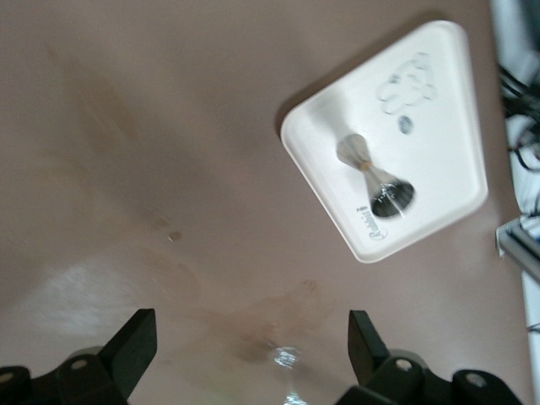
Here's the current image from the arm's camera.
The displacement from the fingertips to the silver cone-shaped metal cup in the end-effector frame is five inches right, two inches up and six inches forward.
